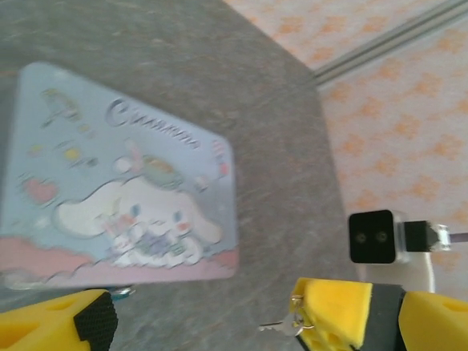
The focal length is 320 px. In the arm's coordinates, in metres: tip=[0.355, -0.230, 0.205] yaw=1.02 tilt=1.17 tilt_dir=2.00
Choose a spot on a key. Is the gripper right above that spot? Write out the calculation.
Key: at (276, 325)
Where the gripper would land: (21, 320)
Offset right in the picture ≈ 0.102 m
Offset up in the picture ≈ -0.004 m
Picture right, in the arm's axes = (cos(yaw), sin(yaw)) = (cos(1.02), sin(1.02)) = (0.523, 0.852)
Picture up, in the arm's axes = (-sin(yaw), cos(yaw)) = (-0.852, 0.523)
Move = offset right * picture right + offset up * picture up = 0.102 * (0.523, 0.852) + (-0.004) * (-0.852, 0.523) = (0.057, 0.085) m
New position = tip + move = (0.355, -0.230) + (0.057, 0.085) = (0.412, -0.145) m
Length of the move = sqrt(0.057^2 + 0.085^2) = 0.102 m
Lined up (within 0.02 m)? 0.102 >= 0.02, so no
